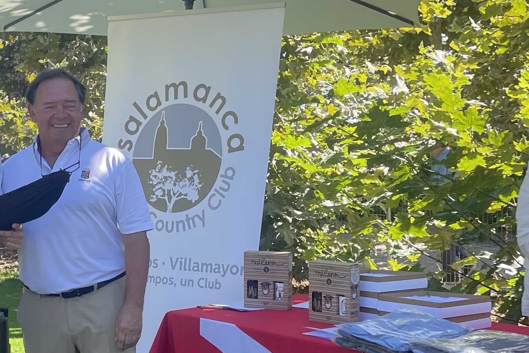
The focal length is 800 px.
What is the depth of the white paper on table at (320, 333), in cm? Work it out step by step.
Endpoints: (303, 334), (337, 330)
Actual size: about 14.1 cm
Size in pixels = sqrt((337 - 303)^2 + (334 - 330)^2) = 34 px
Distance from the camera = focal length * actual size / size in pixels = 800 * 14.1 / 34 = 331.8 cm
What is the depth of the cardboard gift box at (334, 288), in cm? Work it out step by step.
Endpoints: (335, 261), (335, 324)
Actual size: about 27.2 cm
Size in pixels = 324 - 261 = 63 px
Distance from the camera = focal length * actual size / size in pixels = 800 * 27.2 / 63 = 345.4 cm
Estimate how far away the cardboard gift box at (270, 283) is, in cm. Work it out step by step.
Endpoints: (267, 250), (267, 309)
Actual size: about 28.1 cm
Size in pixels = 309 - 250 = 59 px
Distance from the camera = focal length * actual size / size in pixels = 800 * 28.1 / 59 = 381.0 cm
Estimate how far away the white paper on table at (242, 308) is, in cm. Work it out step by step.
Endpoints: (225, 303), (264, 309)
Actual size: about 19.0 cm
Size in pixels = sqrt((264 - 225)^2 + (309 - 303)^2) = 39 px
Distance from the camera = focal length * actual size / size in pixels = 800 * 19.0 / 39 = 389.7 cm
